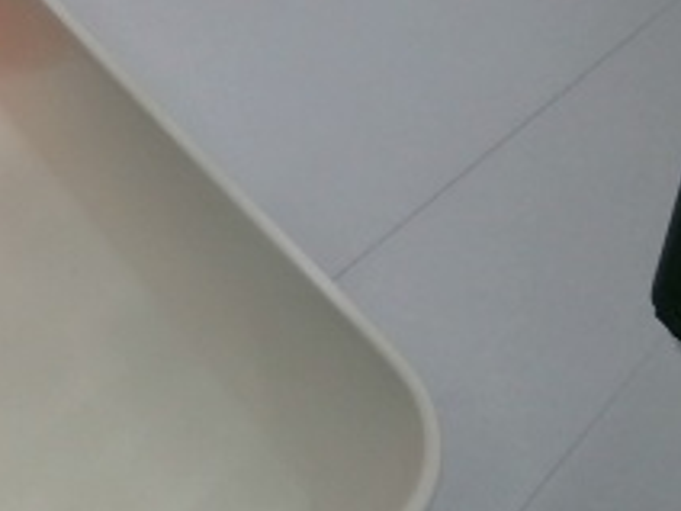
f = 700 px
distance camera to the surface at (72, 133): 7.7in
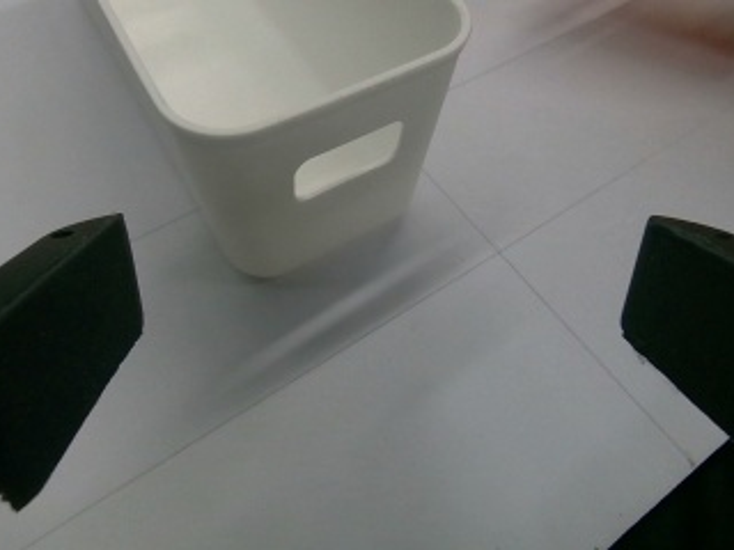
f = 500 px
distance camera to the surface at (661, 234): 3.3in
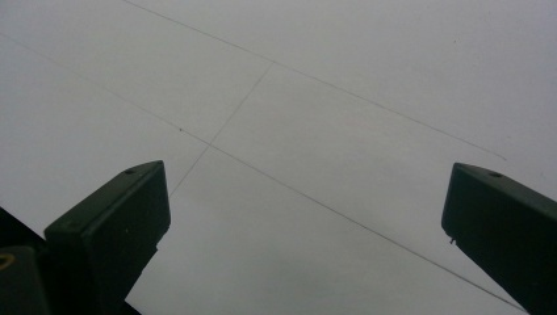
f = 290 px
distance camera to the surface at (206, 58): 9.8in
